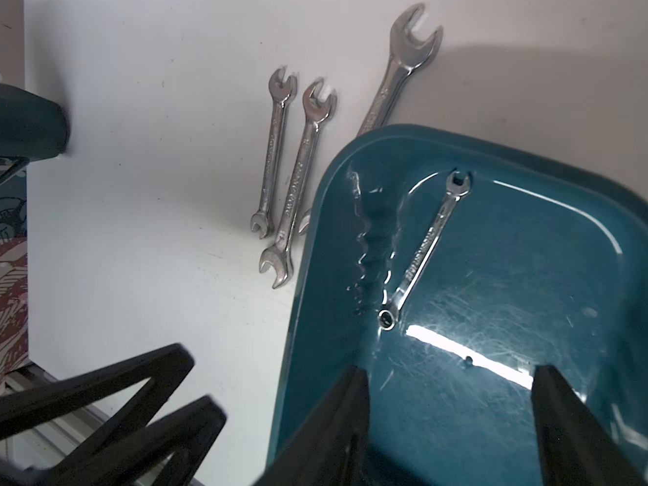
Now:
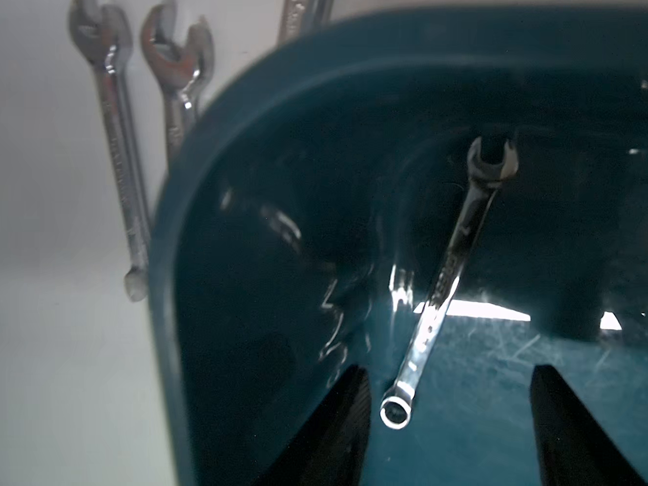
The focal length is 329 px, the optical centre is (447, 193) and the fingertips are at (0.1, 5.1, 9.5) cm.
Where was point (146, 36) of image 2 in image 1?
[306, 94]
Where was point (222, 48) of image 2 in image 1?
[341, 104]
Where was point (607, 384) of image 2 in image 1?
[503, 319]
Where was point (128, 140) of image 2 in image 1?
[279, 141]
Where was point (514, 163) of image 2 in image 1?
[467, 188]
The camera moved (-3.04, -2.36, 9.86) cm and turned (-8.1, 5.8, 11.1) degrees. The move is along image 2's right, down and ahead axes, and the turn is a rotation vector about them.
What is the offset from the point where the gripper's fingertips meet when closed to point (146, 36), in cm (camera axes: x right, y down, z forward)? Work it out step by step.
Same point in image 1: (306, 94)
Lens distortion: small
Without the rotation = (306, 94) rotated by (8.1, -5.8, -11.1) degrees = (233, 70)
Parallax in x = 233 - 146 = 87 px
Pixels from centre = 233 - 447 = -214 px
Depth = (focal length * move right - pixels from centre * move ahead) / parallax = (329 * (-3.04) - (-214) * 9.86) / 87 = (-1000.16 - (-2110.04)) / 87 = 1109.88 / 87 = 12.8 cm
Right of the camera ~ -11.8 cm
Down from the camera ~ -5.7 cm
From the fingertips = (right, down, depth) - fingertips = (-11.8, -5.7, 12.8) - (0.1, 5.1, 9.5) = (-11.9, -10.8, 3.3) cm
Between the fingers? no
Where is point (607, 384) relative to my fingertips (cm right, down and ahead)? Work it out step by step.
Same point in image 1: (503, 319)
Lens distortion: small
Without the rotation = (503, 319) rotated by (8.1, -5.8, -11.1) degrees = (485, 258)
Parallax in y = 258 - 384 = -126 px
Pixels from centre = 258 - 193 = 65 px
Depth = (focal length * move down - pixels from centre * move ahead) / parallax = (329 * (-2.36) - 65 * 9.86) / (-126) = (-776.44 - 640.9) / (-126) = -1417.34 / (-126) = 11.2 cm
Right of the camera ~ 5.5 cm
Down from the camera ~ 6.0 cm
From the fingertips = (right, down, depth) - fingertips = (5.5, 6.0, 11.2) - (0.1, 5.1, 9.5) = (5.4, 0.9, 1.7) cm
Between the fingers? no
